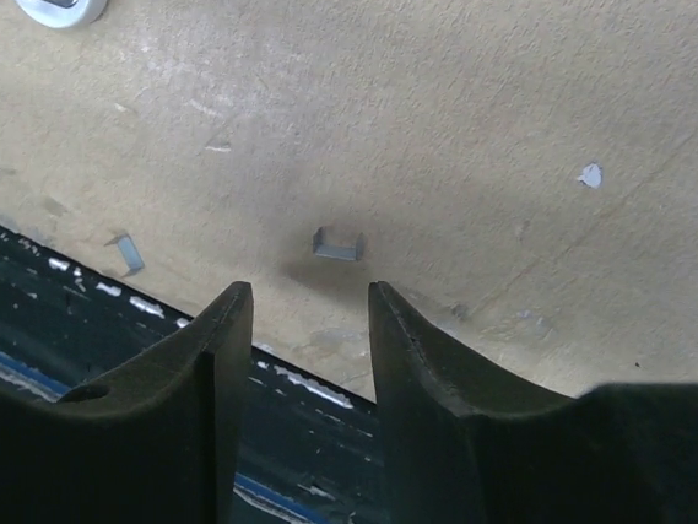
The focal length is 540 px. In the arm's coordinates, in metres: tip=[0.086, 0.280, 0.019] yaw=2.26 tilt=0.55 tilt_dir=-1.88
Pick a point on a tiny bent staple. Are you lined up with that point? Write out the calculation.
Tiny bent staple: pixel (126, 247)
Where the gripper would land: (323, 271)
Offset right in the picture ≈ -0.068 m
Offset up in the picture ≈ -0.002 m
Picture right, in the arm's axes = (cos(yaw), sin(yaw)) = (cos(2.26), sin(2.26)) = (-0.636, 0.772)
Picture up, in the arm's axes = (-sin(yaw), cos(yaw)) = (-0.772, -0.636)
Move = offset right × picture right + offset up × picture up = -0.068 × (-0.636, 0.772) + (-0.002) × (-0.772, -0.636) = (0.045, -0.051) m
New position = tip + move = (0.086, 0.280) + (0.045, -0.051) = (0.131, 0.229) m
Distance to move = √(0.045² + (-0.051)²) = 0.068 m
Lined up (within 0.02 m)? 0.068 ≥ 0.02, so no
